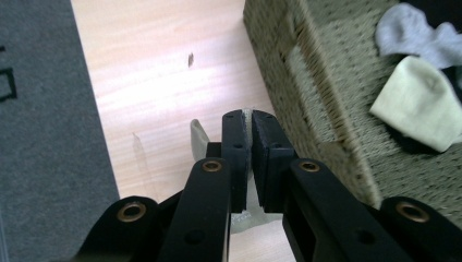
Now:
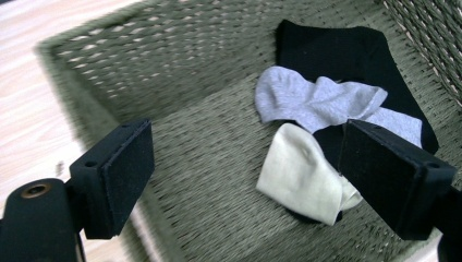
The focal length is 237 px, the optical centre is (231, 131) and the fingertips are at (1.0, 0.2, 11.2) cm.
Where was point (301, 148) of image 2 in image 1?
[426, 78]
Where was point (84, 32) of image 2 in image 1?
out of view
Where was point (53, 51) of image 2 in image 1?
out of view
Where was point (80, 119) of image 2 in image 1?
out of view
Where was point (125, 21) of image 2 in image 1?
out of view
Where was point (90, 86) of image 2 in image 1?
out of view
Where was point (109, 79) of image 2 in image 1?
out of view
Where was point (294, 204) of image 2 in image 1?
[410, 127]
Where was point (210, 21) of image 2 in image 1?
out of view
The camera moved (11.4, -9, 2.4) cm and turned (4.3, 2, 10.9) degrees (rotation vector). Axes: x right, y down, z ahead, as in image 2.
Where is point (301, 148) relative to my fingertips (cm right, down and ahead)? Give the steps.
Same point in image 1: (426, 78)
Lens distortion: small
With the camera's turn undone = (426, 78) rotated by (-4.3, -2, -10.9) degrees = (398, 64)
Parallax in x = 398 - 301 = 97 px
Pixels from centre = 398 - 231 = 167 px
Depth = (focal length * move right - pixels from centre * move ahead) / parallax = (237 * 11.4 - 167 * 2.4) / 97 = (2701.8 - 400.8) / 97 = 2301 / 97 = 23.7 cm
Right of the camera = (x - centre x) * depth / focal length = (301 - 231) * 23.7 / 237 = 7.0 cm
Down from the camera = (y - centre y) * depth / focal length = (148 - 131) * 23.7 / 237 = 1.7 cm
Offset = (right, down, depth) - fingertips = (7.0, 1.7, 23.7) - (1.0, 0.2, 11.2) = (6.0, 1.5, 12.5) cm
Between the fingers? no
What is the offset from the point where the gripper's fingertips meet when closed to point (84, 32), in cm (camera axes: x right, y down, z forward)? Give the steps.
Same point in image 1: out of view, so can't triangulate
Depth by eye: about 16.0 cm
Right of the camera = (x - centre x) * depth / focal length = (84 - 231) * 16.0 / 237 = -9.9 cm
Down from the camera = (y - centre y) * depth / focal length = (32 - 131) * 16.0 / 237 = -6.7 cm
Offset = (right, down, depth) - fingertips = (-9.9, -6.7, 16.0) - (1.0, 0.2, 11.2) = (-10.9, -6.9, 4.8) cm
Between the fingers? no
